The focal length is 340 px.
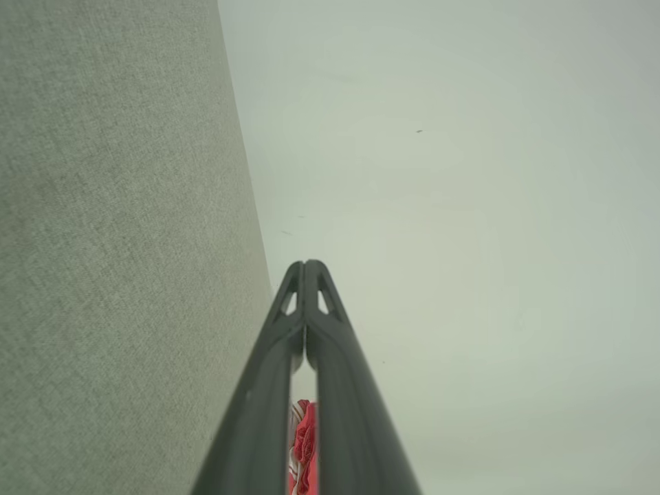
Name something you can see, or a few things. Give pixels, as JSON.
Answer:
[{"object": "garment", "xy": [305, 440]}]

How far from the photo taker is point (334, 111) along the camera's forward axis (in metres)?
0.491

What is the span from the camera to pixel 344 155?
51.5cm

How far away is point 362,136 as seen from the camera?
1.654ft

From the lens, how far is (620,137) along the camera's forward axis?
492 millimetres

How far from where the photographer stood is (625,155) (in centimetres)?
50.1

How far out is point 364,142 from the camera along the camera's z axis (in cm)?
50.8
